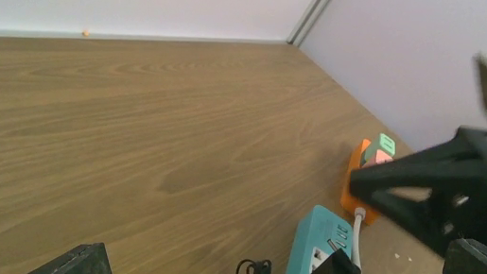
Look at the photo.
Query: From the camera's view, if the gripper moved a little leftward, would the space between it and the teal power strip get smaller or larger?
Result: Larger
Query: Which side edge of the frame is the teal power strip farthest from: right or left?
Result: Left
